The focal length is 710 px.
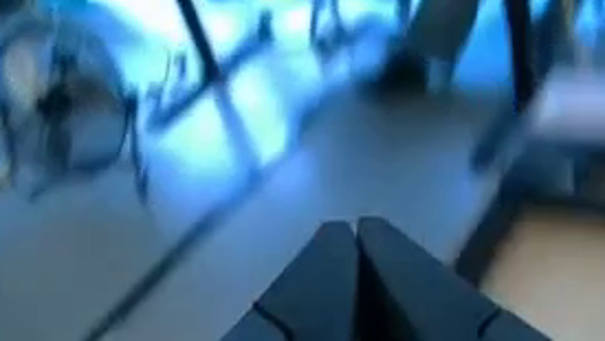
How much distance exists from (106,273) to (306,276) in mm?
2104

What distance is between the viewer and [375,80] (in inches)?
101.08

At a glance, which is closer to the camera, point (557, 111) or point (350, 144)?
point (557, 111)

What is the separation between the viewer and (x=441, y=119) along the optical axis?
2236mm

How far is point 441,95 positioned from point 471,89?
0.101 metres

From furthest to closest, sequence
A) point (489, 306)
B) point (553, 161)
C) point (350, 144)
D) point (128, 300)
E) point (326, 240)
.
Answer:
point (350, 144), point (128, 300), point (553, 161), point (326, 240), point (489, 306)

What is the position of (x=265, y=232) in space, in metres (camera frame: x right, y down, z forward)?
(-0.106, 0.171, 2.024)

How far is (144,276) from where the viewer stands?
6.650 feet

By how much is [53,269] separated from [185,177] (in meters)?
0.513

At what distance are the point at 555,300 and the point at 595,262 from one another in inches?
1.47

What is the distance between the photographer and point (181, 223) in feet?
7.191

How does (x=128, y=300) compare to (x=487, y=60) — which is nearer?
(x=128, y=300)

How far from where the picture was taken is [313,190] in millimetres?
2131

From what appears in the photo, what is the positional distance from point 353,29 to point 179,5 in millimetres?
710

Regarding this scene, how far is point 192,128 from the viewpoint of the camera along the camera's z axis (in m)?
2.687

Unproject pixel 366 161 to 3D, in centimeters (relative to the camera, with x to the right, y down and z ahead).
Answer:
(19.2, -3.0, 217.0)

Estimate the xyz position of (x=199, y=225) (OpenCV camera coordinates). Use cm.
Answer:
(-31.2, 16.2, 215.1)

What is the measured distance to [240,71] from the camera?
2970mm

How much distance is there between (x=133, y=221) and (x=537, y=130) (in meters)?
1.914

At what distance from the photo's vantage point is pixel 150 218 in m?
2.265

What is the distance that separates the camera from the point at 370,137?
2267 millimetres

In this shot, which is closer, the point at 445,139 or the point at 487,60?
the point at 445,139

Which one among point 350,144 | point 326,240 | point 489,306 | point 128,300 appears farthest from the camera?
point 350,144
